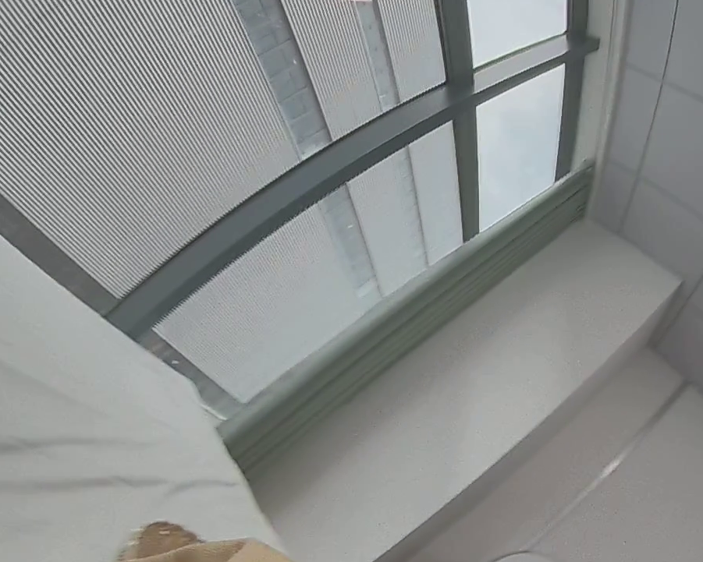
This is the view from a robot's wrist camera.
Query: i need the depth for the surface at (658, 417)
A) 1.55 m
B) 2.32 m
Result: B
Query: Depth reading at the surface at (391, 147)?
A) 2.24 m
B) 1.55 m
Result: B
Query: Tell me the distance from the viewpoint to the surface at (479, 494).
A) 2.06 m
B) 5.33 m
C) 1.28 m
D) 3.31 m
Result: A
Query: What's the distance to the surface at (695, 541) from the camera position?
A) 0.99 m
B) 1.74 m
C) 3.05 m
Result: B
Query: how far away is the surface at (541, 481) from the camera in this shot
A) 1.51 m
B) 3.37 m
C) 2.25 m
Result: C
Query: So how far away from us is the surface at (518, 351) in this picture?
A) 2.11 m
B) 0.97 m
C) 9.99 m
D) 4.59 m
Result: A
